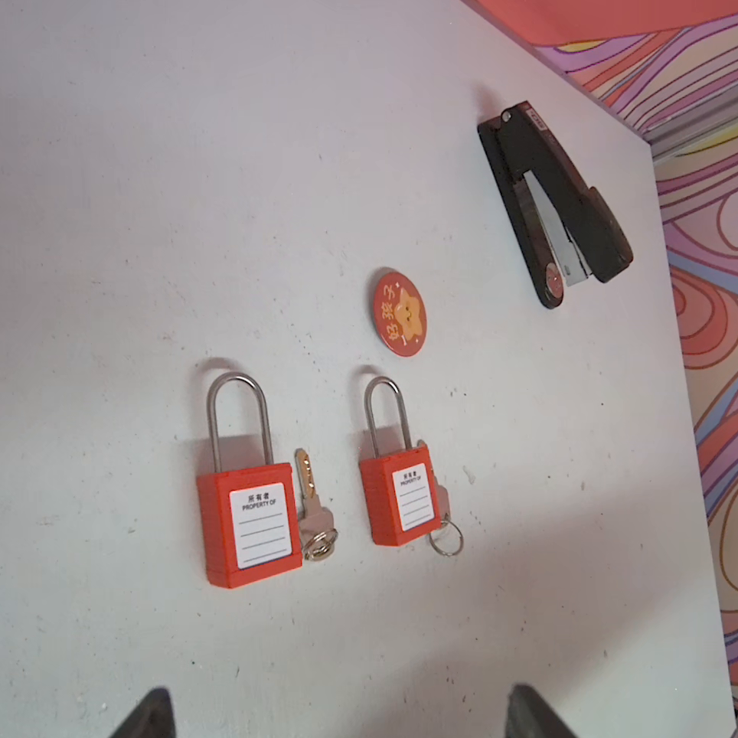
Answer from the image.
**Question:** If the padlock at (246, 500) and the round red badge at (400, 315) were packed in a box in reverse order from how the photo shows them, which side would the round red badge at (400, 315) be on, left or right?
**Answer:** left

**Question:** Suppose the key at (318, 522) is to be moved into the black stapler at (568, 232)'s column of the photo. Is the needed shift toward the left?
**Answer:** no

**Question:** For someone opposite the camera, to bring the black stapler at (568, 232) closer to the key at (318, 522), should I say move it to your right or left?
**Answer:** right

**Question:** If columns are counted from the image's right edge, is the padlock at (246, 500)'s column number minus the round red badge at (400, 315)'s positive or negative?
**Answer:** positive

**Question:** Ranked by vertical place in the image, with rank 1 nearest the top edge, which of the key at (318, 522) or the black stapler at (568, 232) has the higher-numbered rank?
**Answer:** the key

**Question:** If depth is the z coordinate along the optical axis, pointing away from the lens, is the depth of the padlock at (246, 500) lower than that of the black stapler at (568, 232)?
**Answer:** yes

